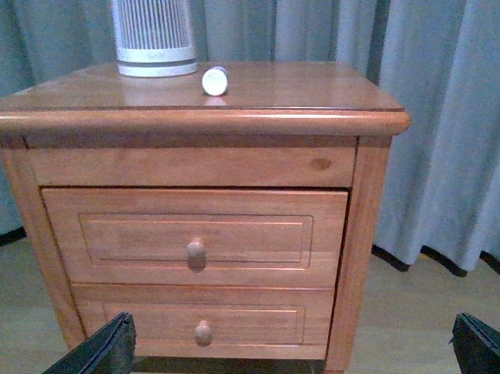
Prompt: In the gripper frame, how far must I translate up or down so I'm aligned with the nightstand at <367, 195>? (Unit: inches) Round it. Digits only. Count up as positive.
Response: -5

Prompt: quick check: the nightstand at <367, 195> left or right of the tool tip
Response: right

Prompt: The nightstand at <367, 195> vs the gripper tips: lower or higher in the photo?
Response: higher

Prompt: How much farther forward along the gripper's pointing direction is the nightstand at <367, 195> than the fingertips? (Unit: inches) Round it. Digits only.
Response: 14

